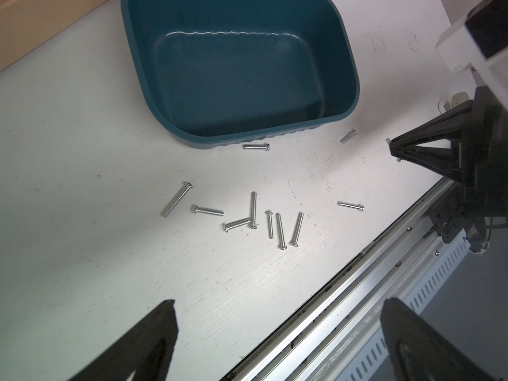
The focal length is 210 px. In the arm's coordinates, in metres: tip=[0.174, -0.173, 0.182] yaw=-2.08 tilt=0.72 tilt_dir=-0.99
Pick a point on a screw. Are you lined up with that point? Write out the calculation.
Screw: pixel (280, 228)
Going straight down, the gripper lands at: (227, 255)
Offset right in the picture: about 0.066 m
Offset up in the picture: about 0.030 m
Picture right, in the arm's axes = (cos(yaw), sin(yaw)) = (cos(-2.08), sin(-2.08)) = (-0.487, -0.873)
Picture up, in the arm's axes = (-sin(yaw), cos(yaw)) = (0.873, -0.487)
Move = offset right * picture right + offset up * picture up = 0.066 * (-0.487, -0.873) + 0.030 * (0.873, -0.487) = (-0.006, -0.072) m
Goal = tip + move = (0.174, -0.173) + (-0.006, -0.072) = (0.168, -0.245) m
Distance to move = sqrt((-0.006)^2 + (-0.072)^2) = 0.072 m
Lined up (within 0.02 m)? 0.072 >= 0.02, so no
